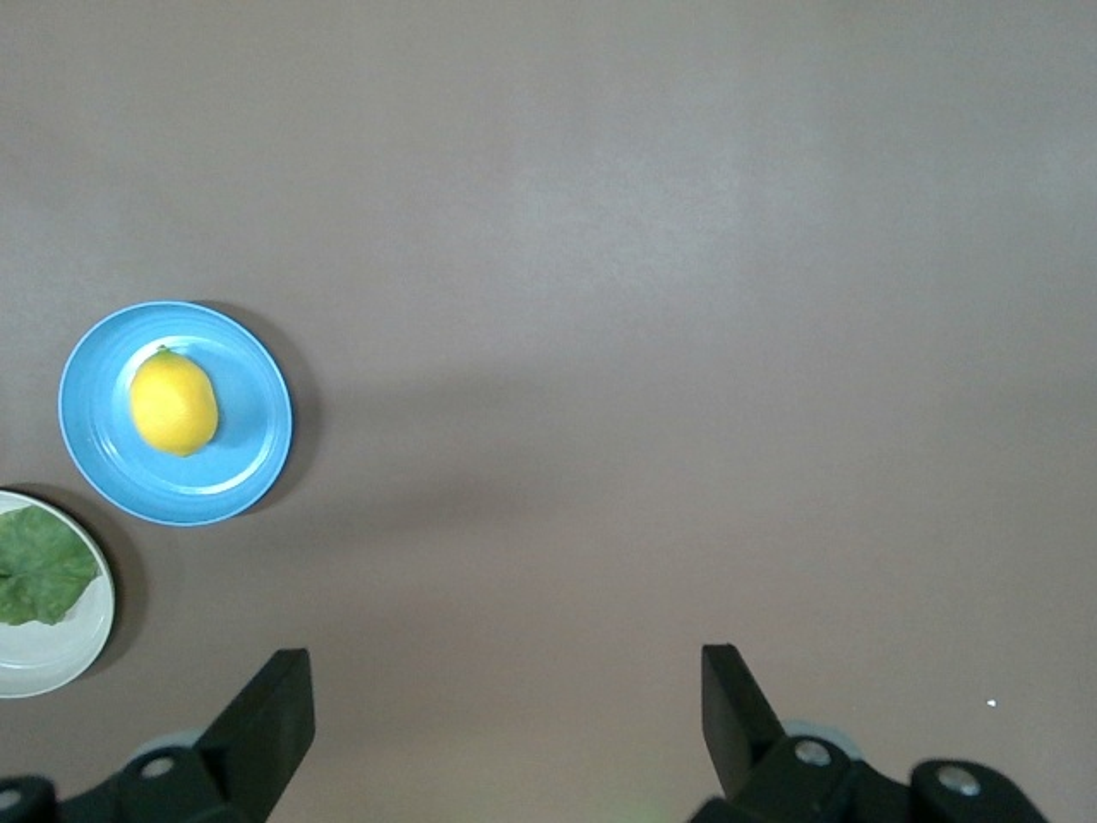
Does the width of the blue plate exceed 10 cm?
Yes

Quick one: depth of the blue plate? No need to be exact.
~59 cm

Confirm or deny: the lemon is wider than 20 cm.
No

